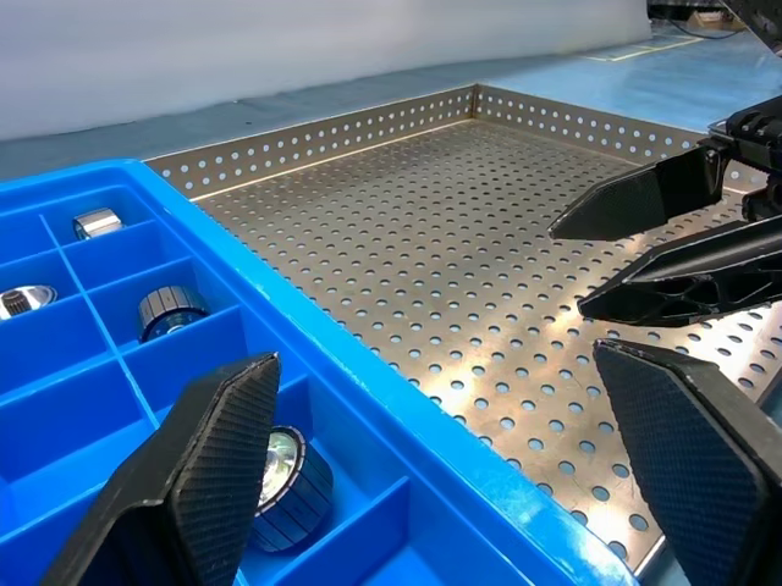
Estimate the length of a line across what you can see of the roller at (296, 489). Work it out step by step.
True size ~ 3.5 cm
Edge pixels: (285, 550), (306, 441)
Size in the image = sqrt((306 - 285)**2 + (550 - 441)**2) = 111 px
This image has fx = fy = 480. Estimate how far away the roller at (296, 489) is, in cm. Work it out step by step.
Depth = focal length * true size / size in the image = 480 * 3.5 / 111 = 15.1 cm
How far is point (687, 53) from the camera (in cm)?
88.3
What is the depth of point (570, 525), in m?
0.111
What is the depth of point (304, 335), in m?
0.167
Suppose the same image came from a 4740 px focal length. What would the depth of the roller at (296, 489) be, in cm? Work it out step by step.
Depth = focal length * true size / size in the image = 4740 * 3.5 / 111 = 149.5 cm
